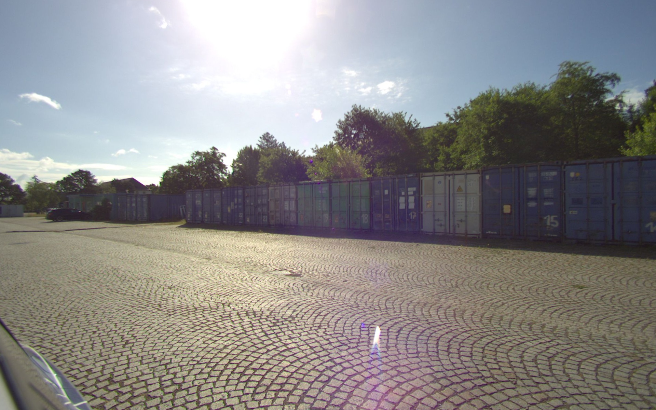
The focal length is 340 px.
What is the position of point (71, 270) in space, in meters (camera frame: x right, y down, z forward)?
(-6.10, 1.56, 8.27)

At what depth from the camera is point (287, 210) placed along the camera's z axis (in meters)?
19.6

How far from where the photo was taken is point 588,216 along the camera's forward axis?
10729mm

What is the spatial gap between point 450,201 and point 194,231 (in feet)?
46.8

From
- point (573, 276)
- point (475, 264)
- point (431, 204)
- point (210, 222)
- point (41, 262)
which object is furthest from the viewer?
point (210, 222)

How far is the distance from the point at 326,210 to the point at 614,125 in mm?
26267

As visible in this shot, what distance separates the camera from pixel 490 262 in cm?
817

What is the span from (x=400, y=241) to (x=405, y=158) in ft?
87.1

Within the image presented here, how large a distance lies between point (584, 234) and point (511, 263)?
482 centimetres

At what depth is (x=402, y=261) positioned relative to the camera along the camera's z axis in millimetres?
8780

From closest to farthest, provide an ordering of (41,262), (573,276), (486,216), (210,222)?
(573,276) → (41,262) → (486,216) → (210,222)

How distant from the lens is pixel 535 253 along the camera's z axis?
9.19 metres

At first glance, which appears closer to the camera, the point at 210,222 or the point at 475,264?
the point at 475,264

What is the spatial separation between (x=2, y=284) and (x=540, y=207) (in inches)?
576

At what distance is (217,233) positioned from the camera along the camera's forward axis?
18.2 metres

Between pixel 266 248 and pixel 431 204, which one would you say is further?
pixel 431 204

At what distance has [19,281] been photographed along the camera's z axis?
6.94 metres

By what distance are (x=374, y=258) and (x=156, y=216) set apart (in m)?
28.8

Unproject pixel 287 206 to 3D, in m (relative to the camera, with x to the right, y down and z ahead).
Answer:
(-2.05, 0.16, 19.61)

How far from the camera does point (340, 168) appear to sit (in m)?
25.7

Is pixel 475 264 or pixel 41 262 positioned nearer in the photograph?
pixel 475 264

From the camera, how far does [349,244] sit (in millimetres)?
12178

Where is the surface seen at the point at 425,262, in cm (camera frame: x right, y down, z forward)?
(256, 142, 847)
